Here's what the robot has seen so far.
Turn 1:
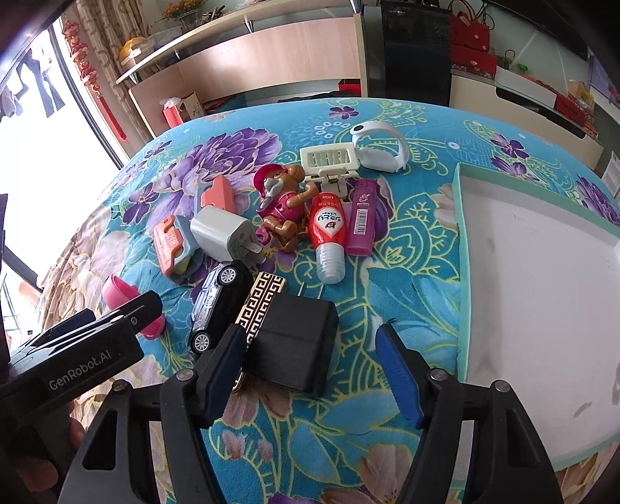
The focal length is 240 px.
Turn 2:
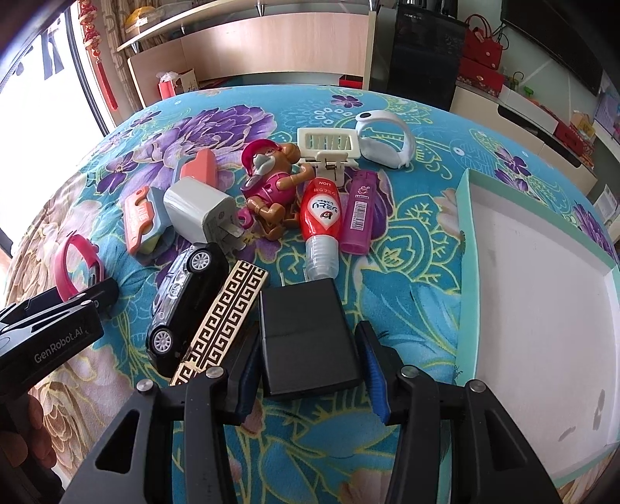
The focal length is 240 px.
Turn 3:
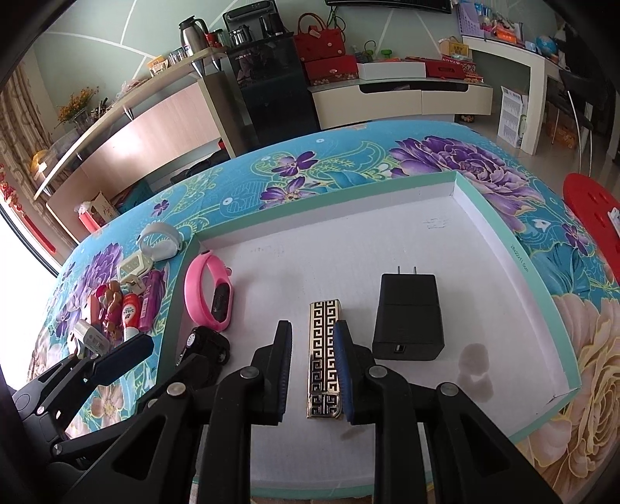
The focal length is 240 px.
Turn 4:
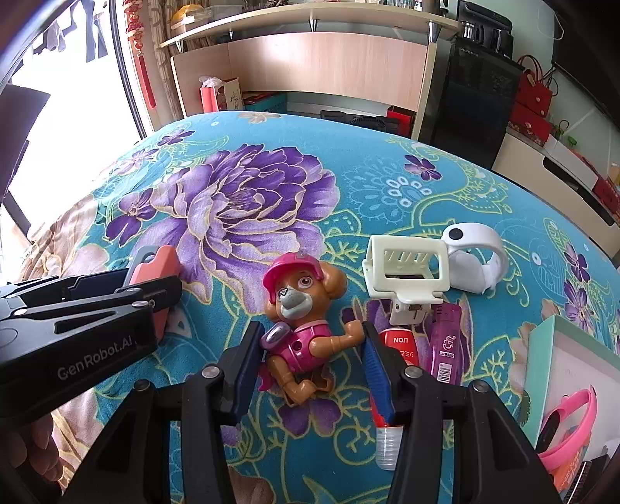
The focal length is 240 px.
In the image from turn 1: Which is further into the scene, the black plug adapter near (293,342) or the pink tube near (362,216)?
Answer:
pink tube
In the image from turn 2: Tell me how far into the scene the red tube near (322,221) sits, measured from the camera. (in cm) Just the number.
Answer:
14.0
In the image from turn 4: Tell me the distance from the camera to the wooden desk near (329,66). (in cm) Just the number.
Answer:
94.1
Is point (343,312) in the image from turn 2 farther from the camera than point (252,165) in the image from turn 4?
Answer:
nope
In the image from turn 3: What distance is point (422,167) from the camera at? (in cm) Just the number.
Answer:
25.6
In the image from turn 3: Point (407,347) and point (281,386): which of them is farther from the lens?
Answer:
point (407,347)
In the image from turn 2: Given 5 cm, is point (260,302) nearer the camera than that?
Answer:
nope
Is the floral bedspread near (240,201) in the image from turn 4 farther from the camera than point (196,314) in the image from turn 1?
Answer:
yep
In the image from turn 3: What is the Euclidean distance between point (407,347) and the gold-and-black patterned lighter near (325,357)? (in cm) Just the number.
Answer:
5.0
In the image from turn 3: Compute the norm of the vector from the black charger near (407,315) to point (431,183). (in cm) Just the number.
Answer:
15.4
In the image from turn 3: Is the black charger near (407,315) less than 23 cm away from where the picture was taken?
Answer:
yep
